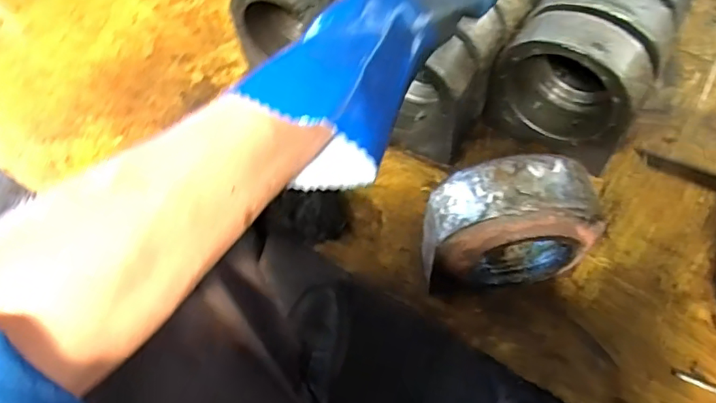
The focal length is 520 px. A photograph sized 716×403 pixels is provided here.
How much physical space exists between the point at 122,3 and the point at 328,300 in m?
0.961

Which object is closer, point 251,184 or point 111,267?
point 111,267

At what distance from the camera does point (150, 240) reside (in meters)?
0.253

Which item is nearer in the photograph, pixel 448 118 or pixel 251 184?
pixel 251 184

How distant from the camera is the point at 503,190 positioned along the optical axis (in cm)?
64.1

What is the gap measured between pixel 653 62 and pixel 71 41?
1221mm

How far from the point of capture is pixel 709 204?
884mm

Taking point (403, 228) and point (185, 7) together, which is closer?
point (403, 228)

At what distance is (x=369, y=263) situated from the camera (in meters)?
0.879

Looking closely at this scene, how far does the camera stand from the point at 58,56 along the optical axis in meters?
1.211

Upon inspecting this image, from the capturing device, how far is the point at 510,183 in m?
0.643

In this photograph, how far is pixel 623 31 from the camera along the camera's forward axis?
0.776m

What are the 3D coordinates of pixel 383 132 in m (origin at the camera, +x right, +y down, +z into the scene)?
(0.014, -0.038, 0.287)

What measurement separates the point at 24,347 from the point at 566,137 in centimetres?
88.8

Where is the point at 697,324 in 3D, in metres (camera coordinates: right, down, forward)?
(0.509, 0.184, 0.783)

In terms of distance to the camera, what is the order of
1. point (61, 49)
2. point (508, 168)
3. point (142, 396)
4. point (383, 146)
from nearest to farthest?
point (383, 146) → point (142, 396) → point (508, 168) → point (61, 49)

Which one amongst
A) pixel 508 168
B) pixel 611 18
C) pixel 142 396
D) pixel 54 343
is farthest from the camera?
pixel 611 18

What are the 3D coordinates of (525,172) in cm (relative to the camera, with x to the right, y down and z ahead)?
(20.8, -3.6, 65.2)

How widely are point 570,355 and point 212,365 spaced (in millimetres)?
572

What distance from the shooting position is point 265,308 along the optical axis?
1.392 ft

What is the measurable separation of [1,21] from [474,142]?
1191 mm

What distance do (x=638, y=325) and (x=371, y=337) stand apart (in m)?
0.397

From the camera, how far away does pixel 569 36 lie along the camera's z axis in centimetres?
78.3
